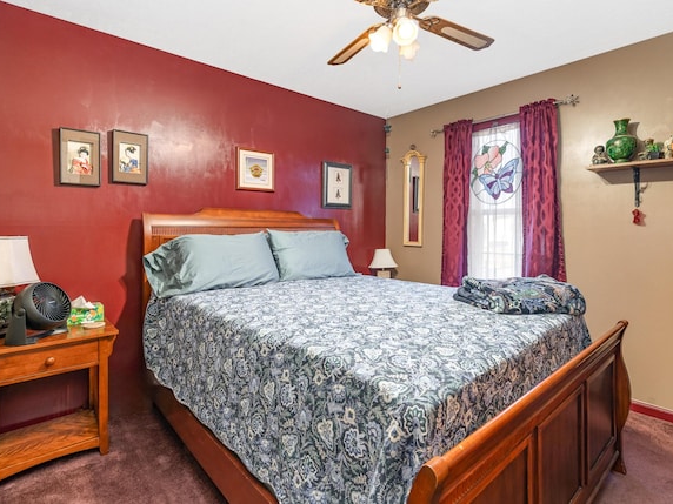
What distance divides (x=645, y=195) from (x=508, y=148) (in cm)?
108

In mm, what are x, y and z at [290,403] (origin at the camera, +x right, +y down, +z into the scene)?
(-151, 496, 1247)

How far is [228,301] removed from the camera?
2.11m

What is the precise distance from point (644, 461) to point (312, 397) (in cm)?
208

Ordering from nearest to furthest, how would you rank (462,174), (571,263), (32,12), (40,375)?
(40,375), (32,12), (571,263), (462,174)

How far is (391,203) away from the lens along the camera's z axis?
433 cm

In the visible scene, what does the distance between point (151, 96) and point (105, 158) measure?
0.55m

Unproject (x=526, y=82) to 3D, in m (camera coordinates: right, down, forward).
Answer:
(1.58, -1.41, 3.13)

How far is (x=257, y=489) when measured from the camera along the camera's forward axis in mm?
1378

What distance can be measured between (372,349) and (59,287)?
2008 mm

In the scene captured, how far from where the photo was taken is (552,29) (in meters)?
2.42

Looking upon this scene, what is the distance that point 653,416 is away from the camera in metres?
2.55

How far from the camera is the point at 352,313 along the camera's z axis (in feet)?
5.96

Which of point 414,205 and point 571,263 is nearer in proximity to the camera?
point 571,263

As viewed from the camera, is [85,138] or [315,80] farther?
[315,80]

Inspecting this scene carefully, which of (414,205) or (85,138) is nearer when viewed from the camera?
(85,138)

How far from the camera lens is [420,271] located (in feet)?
13.2

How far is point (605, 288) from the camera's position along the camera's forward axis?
2757mm

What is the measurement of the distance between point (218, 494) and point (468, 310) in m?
1.47

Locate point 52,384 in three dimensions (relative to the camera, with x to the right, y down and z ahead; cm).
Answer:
(-174, 82, 238)

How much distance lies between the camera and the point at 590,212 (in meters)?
2.82

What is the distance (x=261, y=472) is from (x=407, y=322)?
31.0 inches

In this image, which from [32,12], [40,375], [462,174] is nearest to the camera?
[40,375]
